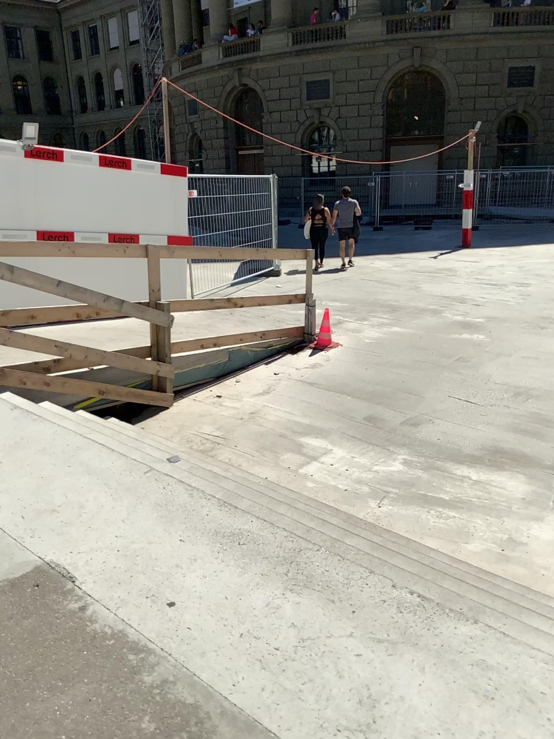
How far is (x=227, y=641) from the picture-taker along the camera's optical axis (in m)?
1.85

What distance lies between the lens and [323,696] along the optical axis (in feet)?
5.41

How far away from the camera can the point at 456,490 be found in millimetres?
4305

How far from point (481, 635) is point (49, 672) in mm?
1272

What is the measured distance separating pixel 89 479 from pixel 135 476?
21 centimetres

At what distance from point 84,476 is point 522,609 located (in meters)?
1.94

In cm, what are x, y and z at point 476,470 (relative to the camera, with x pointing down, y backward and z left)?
(76, -455, -147)

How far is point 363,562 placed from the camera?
2.57 m

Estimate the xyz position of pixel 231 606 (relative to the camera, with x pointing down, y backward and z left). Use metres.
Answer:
(0.77, -1.99, 0.15)

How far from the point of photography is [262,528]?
240 centimetres

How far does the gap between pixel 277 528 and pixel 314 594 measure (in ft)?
1.42

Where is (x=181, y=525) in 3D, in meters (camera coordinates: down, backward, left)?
(0.63, -2.43, 0.38)

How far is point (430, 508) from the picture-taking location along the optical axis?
13.5 feet

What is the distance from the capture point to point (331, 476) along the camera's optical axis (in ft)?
15.5

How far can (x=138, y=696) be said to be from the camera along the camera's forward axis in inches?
65.6

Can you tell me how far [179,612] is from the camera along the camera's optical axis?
6.48 ft

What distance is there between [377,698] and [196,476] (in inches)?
59.1
